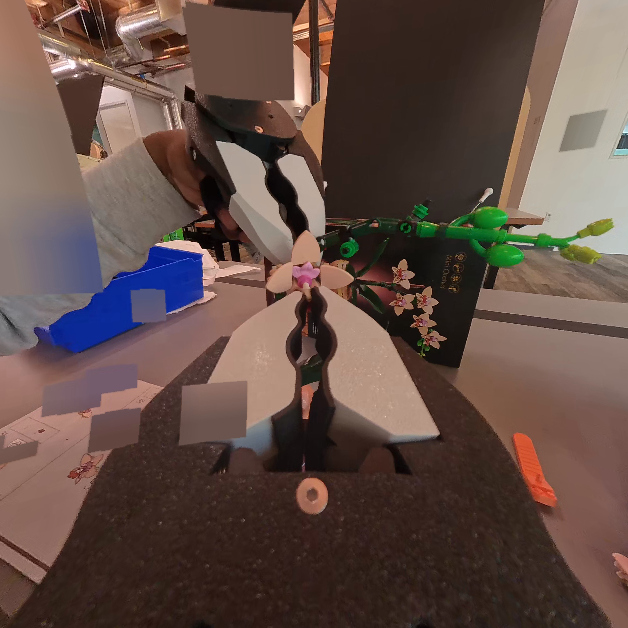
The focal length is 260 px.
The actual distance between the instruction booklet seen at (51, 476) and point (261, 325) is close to 30.0 centimetres.
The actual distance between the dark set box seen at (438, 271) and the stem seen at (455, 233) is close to 23.2 centimetres.
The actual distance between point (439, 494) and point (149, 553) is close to 5.1 centimetres.
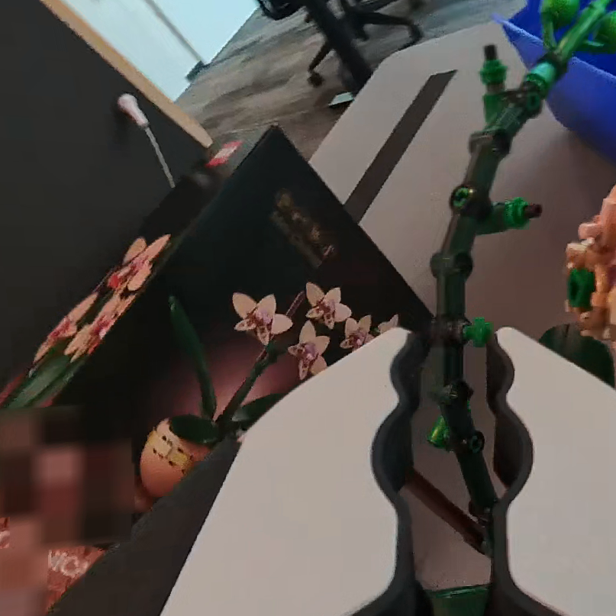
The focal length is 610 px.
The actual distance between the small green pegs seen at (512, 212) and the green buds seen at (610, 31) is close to 7.3 centimetres.
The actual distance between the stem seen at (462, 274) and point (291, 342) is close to 24.9 centimetres.
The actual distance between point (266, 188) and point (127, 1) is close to 516.9 centimetres.
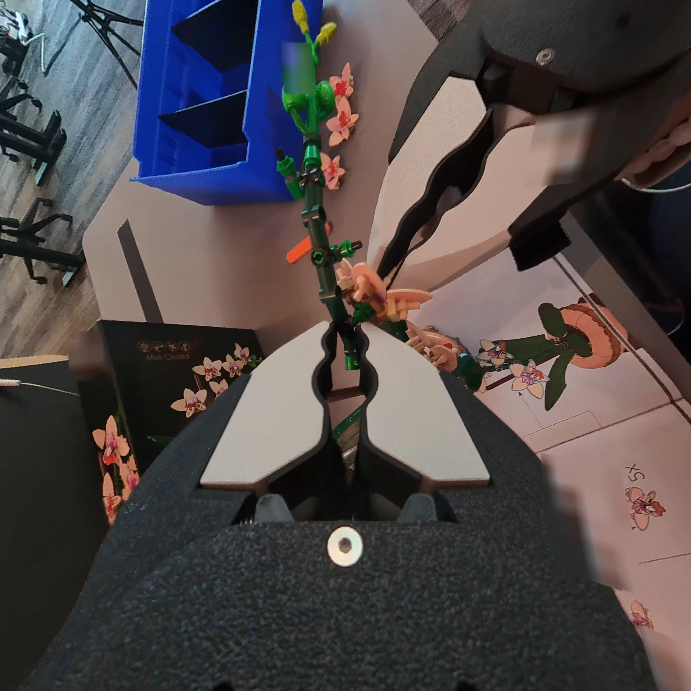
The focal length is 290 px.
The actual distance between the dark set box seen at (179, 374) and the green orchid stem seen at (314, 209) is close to 25.3 centimetres.
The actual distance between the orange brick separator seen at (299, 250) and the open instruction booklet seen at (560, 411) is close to 33.6 centimetres.
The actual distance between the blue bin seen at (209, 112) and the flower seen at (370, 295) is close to 40.8 centimetres.
